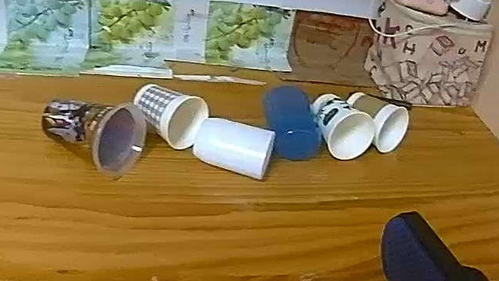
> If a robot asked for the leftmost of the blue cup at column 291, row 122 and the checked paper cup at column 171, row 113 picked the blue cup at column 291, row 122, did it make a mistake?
Yes
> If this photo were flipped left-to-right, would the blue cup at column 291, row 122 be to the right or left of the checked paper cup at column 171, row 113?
Left
